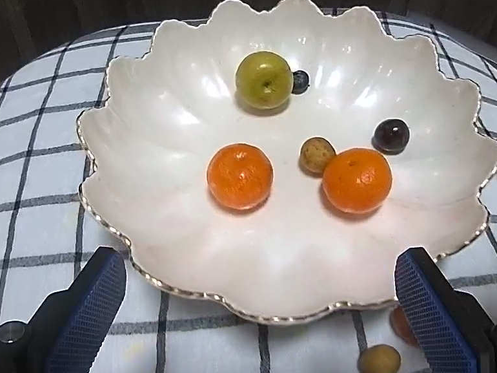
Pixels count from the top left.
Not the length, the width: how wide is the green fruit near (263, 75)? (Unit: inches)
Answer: My estimate is 1.8 in.
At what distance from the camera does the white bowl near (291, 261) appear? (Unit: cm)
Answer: The white bowl near (291, 261) sits about 24.8 cm away.
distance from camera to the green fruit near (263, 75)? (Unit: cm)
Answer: 31.2 cm or so.
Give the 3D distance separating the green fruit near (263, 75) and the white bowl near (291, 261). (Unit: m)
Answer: roughly 0.147 m
